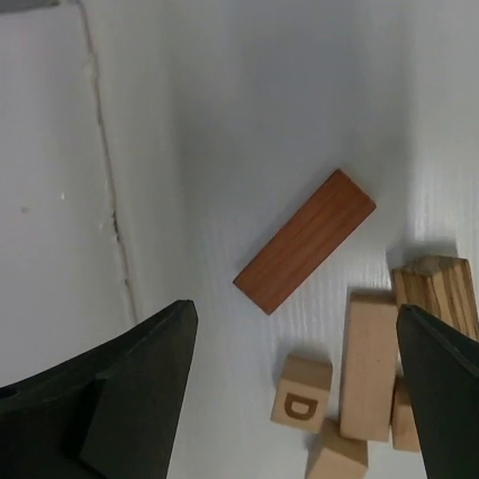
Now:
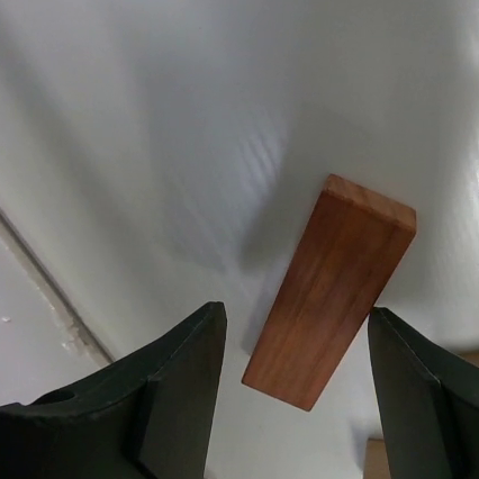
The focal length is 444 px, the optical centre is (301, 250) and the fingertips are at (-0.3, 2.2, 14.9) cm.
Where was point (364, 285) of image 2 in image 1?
[338, 231]
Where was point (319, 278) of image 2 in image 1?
[315, 219]
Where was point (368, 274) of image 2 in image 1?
[342, 225]
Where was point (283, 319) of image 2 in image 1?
[282, 242]
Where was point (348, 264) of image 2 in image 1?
[334, 214]
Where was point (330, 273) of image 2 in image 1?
[322, 218]
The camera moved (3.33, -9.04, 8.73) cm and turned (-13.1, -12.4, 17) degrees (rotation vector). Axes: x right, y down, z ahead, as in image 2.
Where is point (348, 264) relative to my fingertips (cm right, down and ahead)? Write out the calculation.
Same point in image 1: (334, 214)
Lens distortion: small
Corrected for the turn = (334, 214) rotated by (13.1, 12.4, -17) degrees = (408, 82)
Parallax in y = 82 − 264 = -182 px
Pixels from centre = 82 − 250 = -168 px
Depth = (focal length × move down − pixels from centre × move ahead) / parallax = (444 × (-9.04) − (-168) × 8.73) / (-182) = (-4013.76 − (-1466.64)) / (-182) = -2547.12 / (-182) = 14.0 cm
Right of the camera = (x − centre x) × depth / focal length = (348 − 301) × 14.0 / 444 = 1.5 cm
Down from the camera = (y − centre y) × depth / focal length = (264 − 250) × 14.0 / 444 = 0.4 cm
From the fingertips = (right, down, depth) − fingertips = (1.5, 0.4, 14.0) − (-0.3, 2.2, 14.9) = (1.8, -1.8, -0.9) cm
If I closed now, would that point be between the fingertips? maybe
